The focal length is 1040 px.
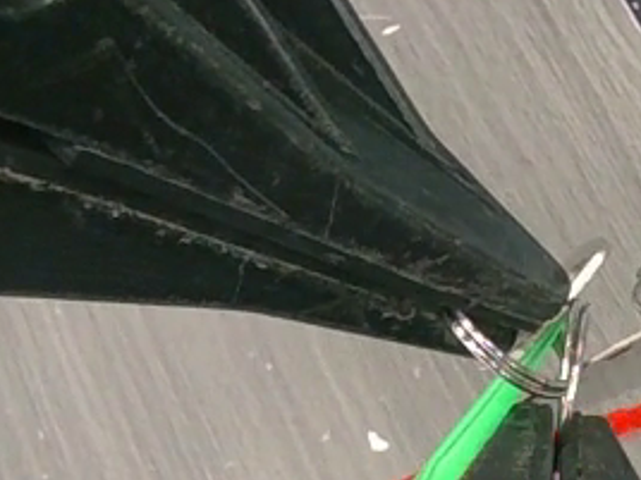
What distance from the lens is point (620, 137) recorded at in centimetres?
40.7

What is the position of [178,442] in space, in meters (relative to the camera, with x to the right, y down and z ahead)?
(-0.066, 0.099, 0.525)

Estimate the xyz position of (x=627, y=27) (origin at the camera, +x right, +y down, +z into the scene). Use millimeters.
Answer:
(124, -87, 409)

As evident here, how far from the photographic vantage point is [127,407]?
1.791 ft

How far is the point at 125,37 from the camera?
93 mm

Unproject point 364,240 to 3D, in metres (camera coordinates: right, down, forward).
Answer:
(0.005, 0.000, 0.113)

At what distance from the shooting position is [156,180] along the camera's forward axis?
4.05 inches

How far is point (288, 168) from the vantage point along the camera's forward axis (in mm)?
106

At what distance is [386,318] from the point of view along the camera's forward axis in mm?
123

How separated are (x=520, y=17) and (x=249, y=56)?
34.1 centimetres

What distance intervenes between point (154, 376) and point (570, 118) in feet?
0.81

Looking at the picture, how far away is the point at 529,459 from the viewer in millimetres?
116

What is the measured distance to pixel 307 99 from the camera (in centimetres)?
12.0

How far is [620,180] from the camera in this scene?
1.327 ft

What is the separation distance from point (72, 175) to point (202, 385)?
0.43 metres
